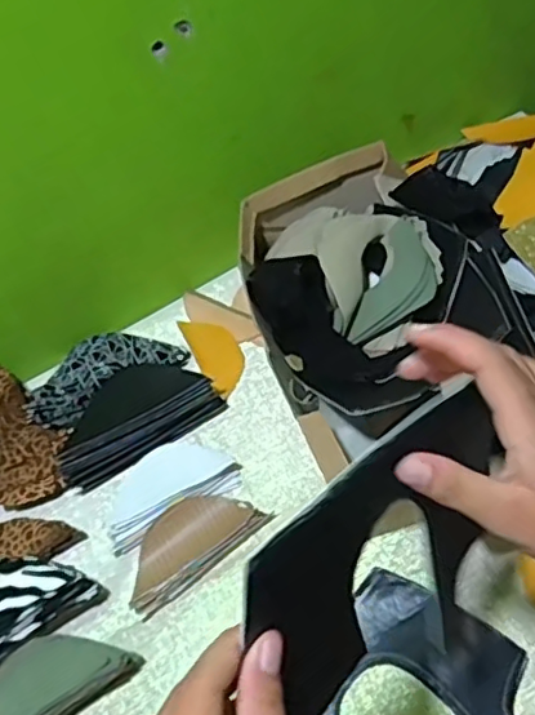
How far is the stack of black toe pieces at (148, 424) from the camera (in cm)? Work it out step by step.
Edge pixels: (59, 466), (209, 378)
Actual size ≈ 16.1 cm
Apparent size = sqrt((209 - 59)^2 + (466 - 378)^2) = 174 px
Focal length ≈ 730 px
Depth = focal length * actual size / apparent size = 730 * 16.1 / 174 = 67.5 cm
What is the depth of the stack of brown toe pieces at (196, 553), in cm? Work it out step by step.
Edge pixels: (130, 608), (254, 506)
Actual size ≈ 13.4 cm
Apparent size = sqrt((254 - 130)^2 + (608 - 506)^2) = 161 px
Depth = focal length * actual size / apparent size = 730 * 13.4 / 161 = 60.8 cm
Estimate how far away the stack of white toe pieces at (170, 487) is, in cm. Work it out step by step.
Edge pixels: (110, 538), (238, 462)
Actual size ≈ 13.2 cm
Apparent size = sqrt((238 - 110)^2 + (538 - 462)^2) = 149 px
Depth = focal length * actual size / apparent size = 730 * 13.2 / 149 = 64.7 cm
